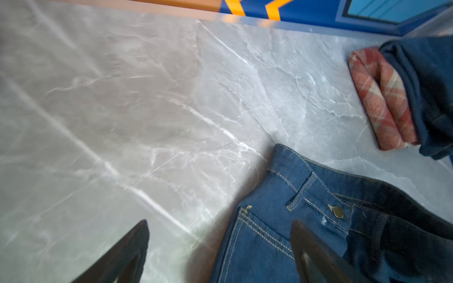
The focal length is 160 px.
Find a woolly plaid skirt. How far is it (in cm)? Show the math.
Location: (378, 97)
Endpoints: (365, 48), (403, 147)
Size in the image = sqrt((403 - 365)^2 + (147 - 48)^2) = 106 px
True size: about 19.3 cm
Distance = focal length * true size / size in the image = 160 * 19.3 / 106 = 29.1 cm
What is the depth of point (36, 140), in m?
0.170
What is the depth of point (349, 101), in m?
0.323
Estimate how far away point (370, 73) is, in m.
0.321
